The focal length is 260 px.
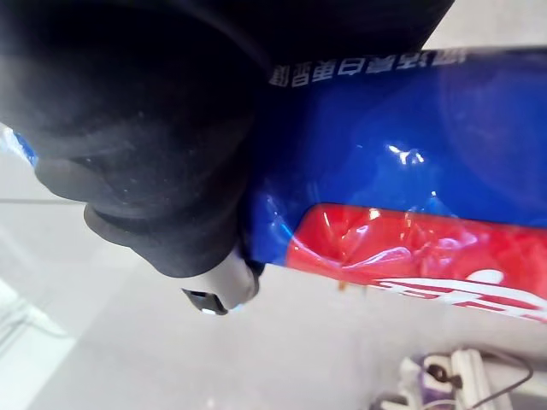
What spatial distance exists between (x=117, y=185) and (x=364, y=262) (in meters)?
0.07

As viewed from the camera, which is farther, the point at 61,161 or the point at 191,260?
the point at 191,260

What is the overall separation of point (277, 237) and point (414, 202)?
0.04 meters

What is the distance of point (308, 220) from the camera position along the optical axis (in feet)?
0.26

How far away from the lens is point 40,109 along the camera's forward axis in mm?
40

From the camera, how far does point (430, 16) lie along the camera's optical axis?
0.07 meters

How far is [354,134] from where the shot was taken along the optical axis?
0.07m

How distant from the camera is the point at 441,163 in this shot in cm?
6.4

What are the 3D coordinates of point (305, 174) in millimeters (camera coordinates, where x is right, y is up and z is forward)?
(12, 12, 77)

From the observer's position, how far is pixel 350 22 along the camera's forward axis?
0.232 ft

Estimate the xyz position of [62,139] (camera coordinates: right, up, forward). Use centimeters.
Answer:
(-3.6, 1.4, 4.5)

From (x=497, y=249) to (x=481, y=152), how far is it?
25 mm

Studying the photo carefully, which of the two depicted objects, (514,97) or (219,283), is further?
(219,283)

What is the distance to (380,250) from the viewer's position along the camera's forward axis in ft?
0.24

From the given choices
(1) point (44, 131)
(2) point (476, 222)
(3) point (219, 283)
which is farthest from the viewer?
(3) point (219, 283)

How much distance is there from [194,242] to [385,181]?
0.06 m

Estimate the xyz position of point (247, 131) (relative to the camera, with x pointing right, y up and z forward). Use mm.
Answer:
(-5, 22, 67)

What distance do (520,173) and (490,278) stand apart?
0.090 ft

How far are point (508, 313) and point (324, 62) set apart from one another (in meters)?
0.09

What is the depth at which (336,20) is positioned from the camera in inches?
2.76

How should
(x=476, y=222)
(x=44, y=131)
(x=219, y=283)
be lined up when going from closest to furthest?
(x=44, y=131) < (x=476, y=222) < (x=219, y=283)

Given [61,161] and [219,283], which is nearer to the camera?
[61,161]

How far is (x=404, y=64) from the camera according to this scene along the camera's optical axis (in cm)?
6.4
